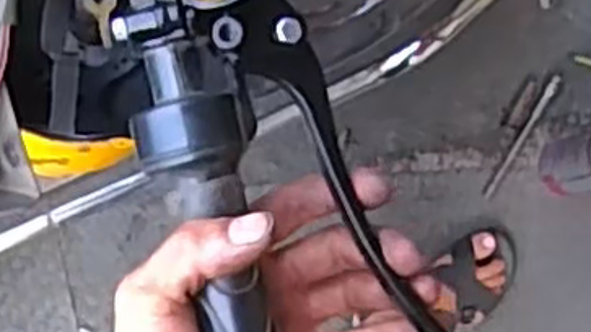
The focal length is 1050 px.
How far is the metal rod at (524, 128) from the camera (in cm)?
149.6
